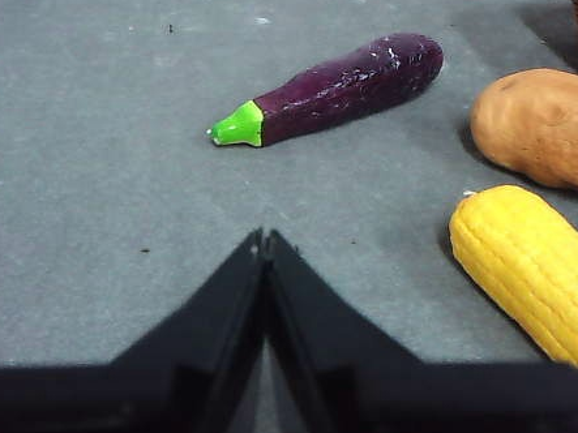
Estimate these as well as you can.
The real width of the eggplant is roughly 0.04 meters.
